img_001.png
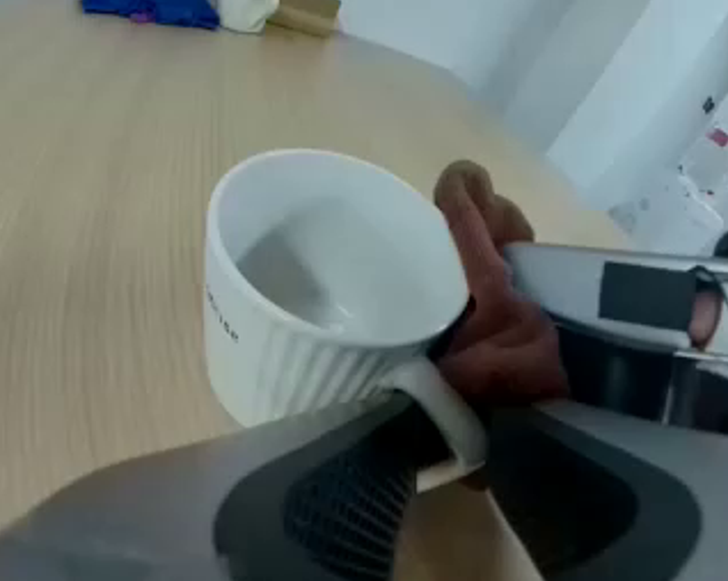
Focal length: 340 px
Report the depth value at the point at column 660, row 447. Estimated at 59 mm.
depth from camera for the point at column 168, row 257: I'd say 198 mm.
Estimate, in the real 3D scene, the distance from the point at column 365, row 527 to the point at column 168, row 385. It's about 113 mm.
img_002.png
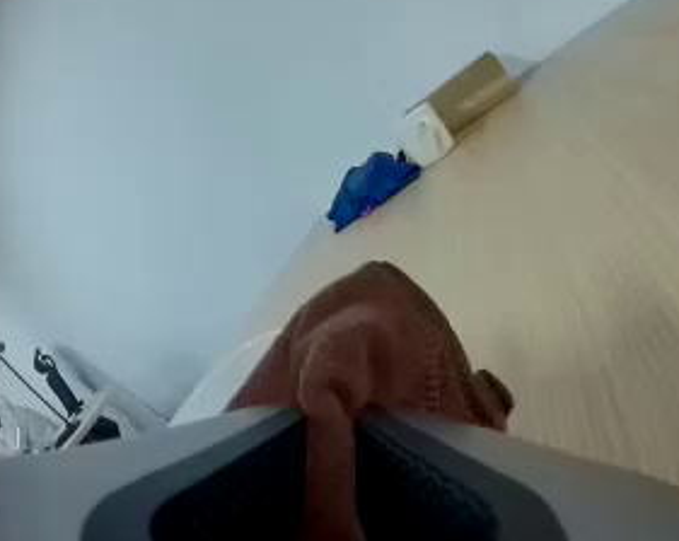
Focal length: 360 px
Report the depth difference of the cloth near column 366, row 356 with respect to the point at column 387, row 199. That's about -521 mm.
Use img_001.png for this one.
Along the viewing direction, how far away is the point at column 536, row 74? The camera is 830 mm from the point at column 536, row 74.
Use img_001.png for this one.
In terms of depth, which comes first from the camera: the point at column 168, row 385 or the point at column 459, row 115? Looks like the point at column 168, row 385.
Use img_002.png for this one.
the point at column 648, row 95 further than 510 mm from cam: no
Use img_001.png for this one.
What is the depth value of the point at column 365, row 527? The camera is 92 mm from the point at column 365, row 527.
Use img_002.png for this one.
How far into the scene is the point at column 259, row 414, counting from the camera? Around 101 mm.
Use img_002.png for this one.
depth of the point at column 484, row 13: That's 585 mm.
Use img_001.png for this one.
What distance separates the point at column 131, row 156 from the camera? It's 231 mm away.
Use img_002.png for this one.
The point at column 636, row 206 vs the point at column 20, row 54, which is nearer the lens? Going with the point at column 636, row 206.
